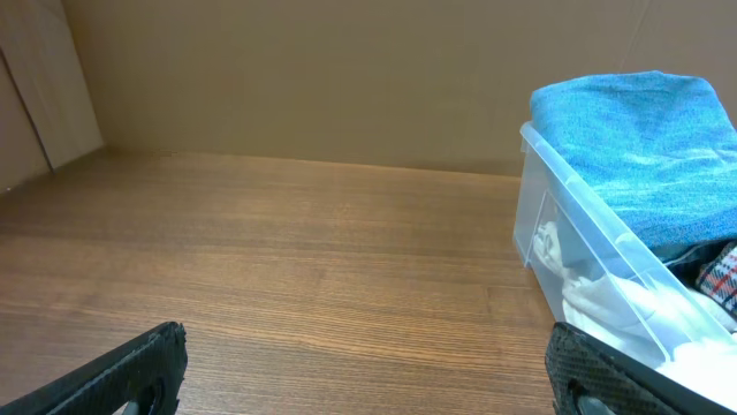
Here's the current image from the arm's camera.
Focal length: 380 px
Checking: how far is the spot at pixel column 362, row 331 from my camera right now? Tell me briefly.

The camera is 31.9 centimeters from the spot at pixel column 362, row 331.

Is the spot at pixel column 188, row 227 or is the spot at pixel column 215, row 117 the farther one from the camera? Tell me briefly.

The spot at pixel column 215, row 117, I'd say.

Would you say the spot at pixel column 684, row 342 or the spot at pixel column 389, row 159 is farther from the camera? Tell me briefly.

The spot at pixel column 389, row 159 sits farther back.

